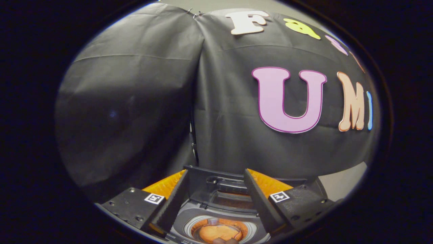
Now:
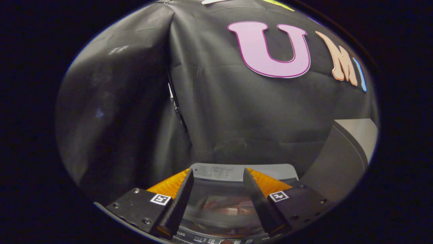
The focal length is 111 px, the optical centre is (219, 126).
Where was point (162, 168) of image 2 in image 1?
hidden
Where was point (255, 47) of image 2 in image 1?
[271, 100]
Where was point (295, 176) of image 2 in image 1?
hidden
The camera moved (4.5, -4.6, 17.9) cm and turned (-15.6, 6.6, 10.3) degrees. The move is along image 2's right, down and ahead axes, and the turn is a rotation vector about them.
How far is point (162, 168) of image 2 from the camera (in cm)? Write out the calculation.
In image 1: hidden, so can't triangulate
Depth by eye ≈ 31.8 cm
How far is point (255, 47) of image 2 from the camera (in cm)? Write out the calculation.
In image 1: (271, 100)
Lens distortion: too large to triangulate
Depth by eye ≈ 17.7 cm
